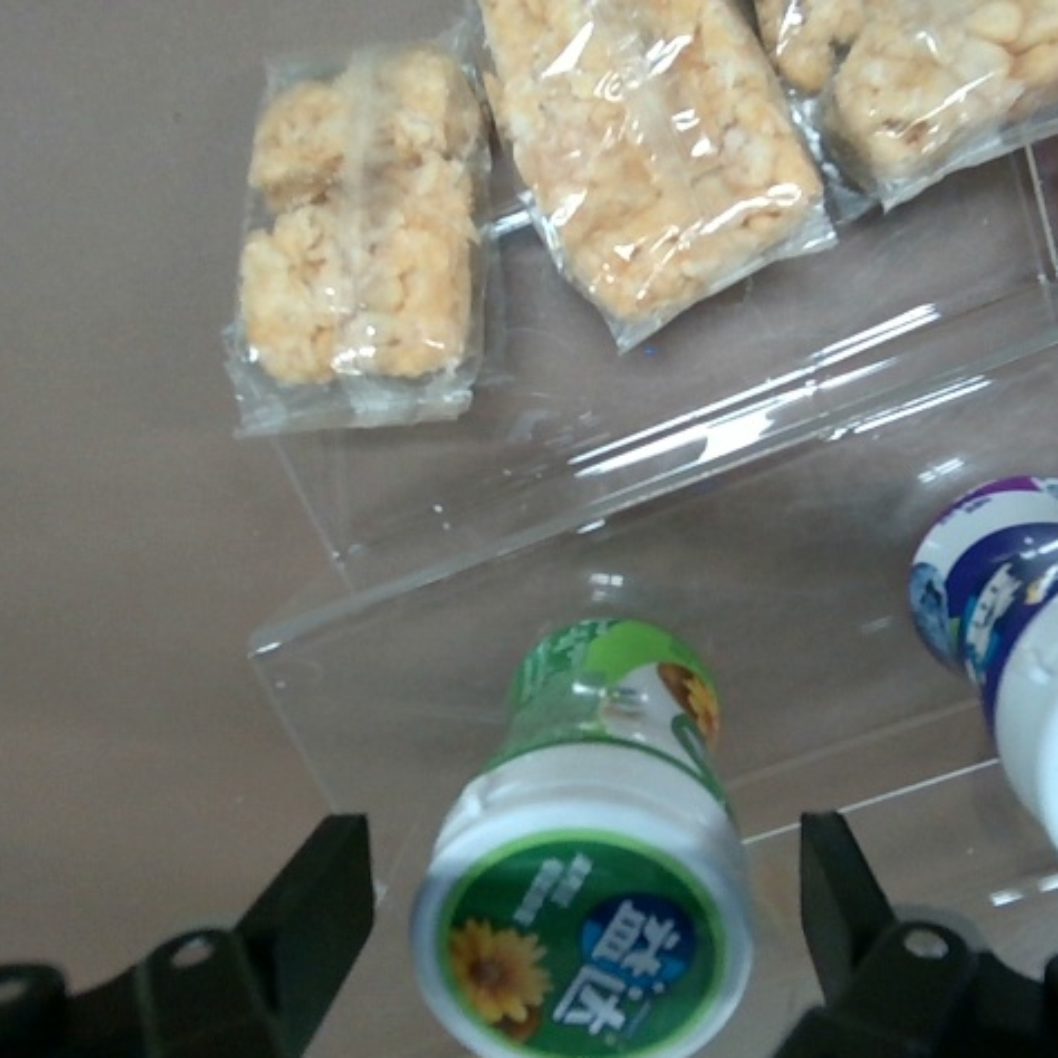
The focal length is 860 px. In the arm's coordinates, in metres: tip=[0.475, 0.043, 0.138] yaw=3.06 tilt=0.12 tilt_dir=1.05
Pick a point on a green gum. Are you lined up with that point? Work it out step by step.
Green gum: at (603, 880)
Spot straight below the gripper: (591, 832)
Offset right in the picture ~ 0.004 m
Offset up in the picture ~ 0.007 m, after correcting for the viewing angle (in raw pixels, the point is below the landing spot)
Picture right, in the arm's axes = (cos(yaw), sin(yaw)) = (cos(3.06), sin(3.06)) = (-0.997, 0.082)
Picture up, in the arm's axes = (-sin(yaw), cos(yaw)) = (-0.082, -0.997)
Move = offset right * picture right + offset up * picture up = 0.004 * (-0.997, 0.082) + 0.007 * (-0.082, -0.997) = (-0.005, -0.007) m
Target = tip + move = (0.475, 0.043) + (-0.005, -0.007) = (0.470, 0.036) m
Distance to move = sqrt((-0.005)**2 + (-0.007)**2) = 0.009 m
Lined up (within 0.02 m)? 0.009 < 0.02, so yes
